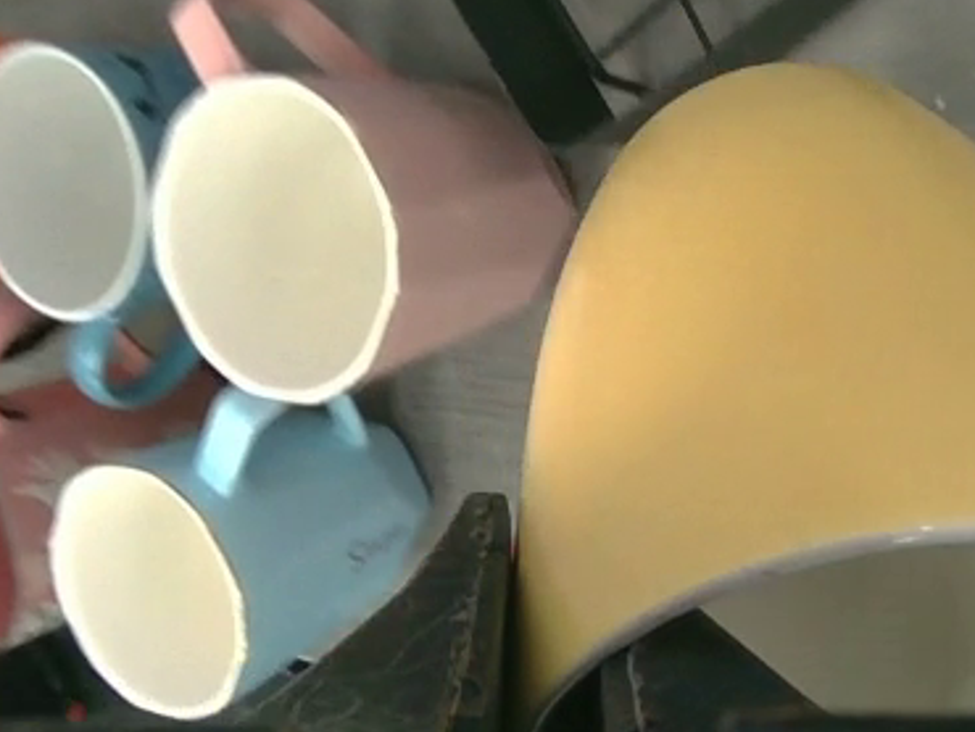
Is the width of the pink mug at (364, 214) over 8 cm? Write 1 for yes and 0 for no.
1
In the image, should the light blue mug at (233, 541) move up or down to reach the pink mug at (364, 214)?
up
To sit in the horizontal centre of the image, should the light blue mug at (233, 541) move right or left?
right
